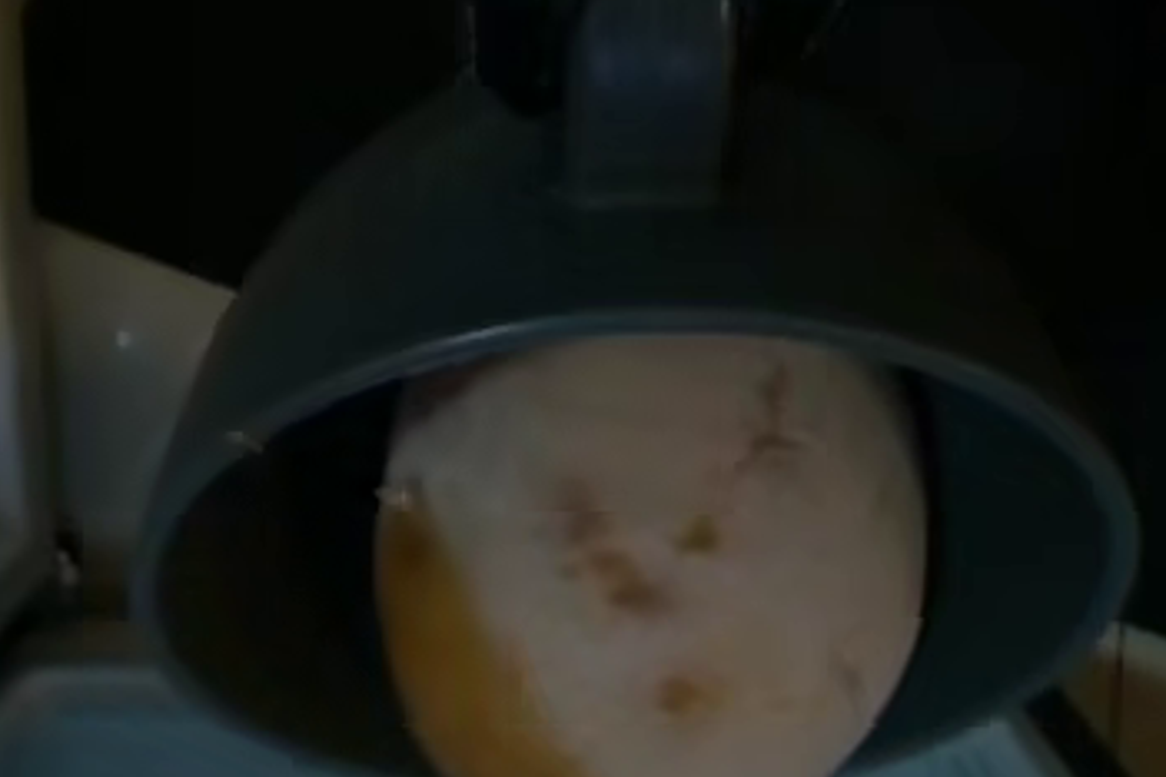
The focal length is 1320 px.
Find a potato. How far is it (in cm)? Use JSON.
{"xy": [652, 536], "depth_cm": 9.9}
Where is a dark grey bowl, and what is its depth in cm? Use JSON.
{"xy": [489, 230], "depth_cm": 8.9}
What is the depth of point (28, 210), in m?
0.604
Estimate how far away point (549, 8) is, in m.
0.078
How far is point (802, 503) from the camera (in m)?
0.102
